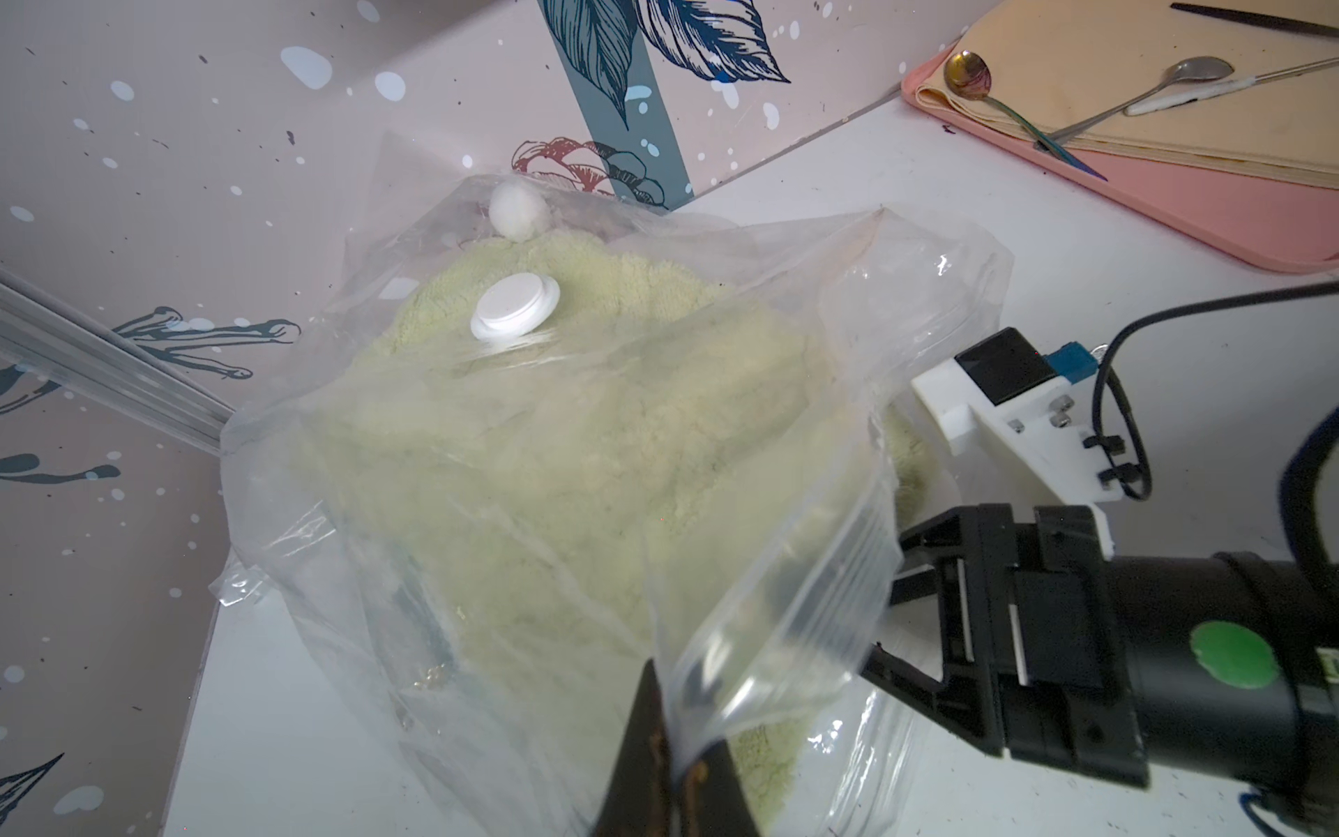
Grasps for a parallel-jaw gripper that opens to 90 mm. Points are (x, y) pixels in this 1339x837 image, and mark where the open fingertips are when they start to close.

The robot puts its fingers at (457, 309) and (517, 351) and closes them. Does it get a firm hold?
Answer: No

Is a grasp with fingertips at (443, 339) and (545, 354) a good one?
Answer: No

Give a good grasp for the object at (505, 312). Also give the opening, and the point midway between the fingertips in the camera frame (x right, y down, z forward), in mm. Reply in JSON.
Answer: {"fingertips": [[468, 301], [565, 316]], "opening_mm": 76, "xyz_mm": [-94, -58, 290]}

